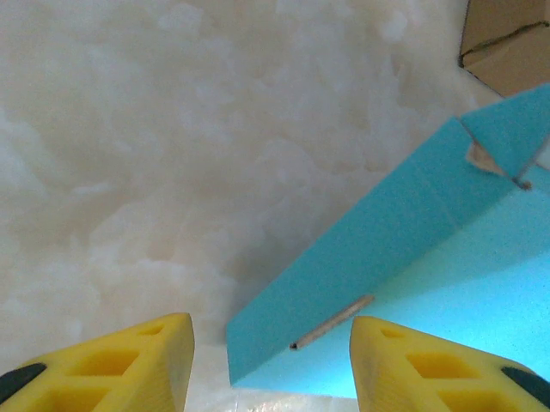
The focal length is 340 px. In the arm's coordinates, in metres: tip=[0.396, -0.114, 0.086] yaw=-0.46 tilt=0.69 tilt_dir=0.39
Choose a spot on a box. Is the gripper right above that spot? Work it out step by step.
Box: at (504, 47)
Where the gripper would land: (198, 288)
Gap right in the picture ≈ 0.182 m
Gap up in the picture ≈ 0.142 m
Picture right, in the arm's axes = (cos(yaw), sin(yaw)) = (cos(-0.46), sin(-0.46)) = (0.896, -0.444)
Picture up, in the arm's axes = (-sin(yaw), cos(yaw)) = (0.444, 0.896)
Move = gap right × picture right + gap up × picture up = 0.182 × (0.896, -0.444) + 0.142 × (0.444, 0.896) = (0.226, 0.046) m
New position = tip + move = (0.396, -0.114) + (0.226, 0.046) = (0.622, -0.068) m
Distance to move = √(0.226² + 0.046²) = 0.231 m
Lined up (within 0.02 m)? 0.231 ≥ 0.02, so no
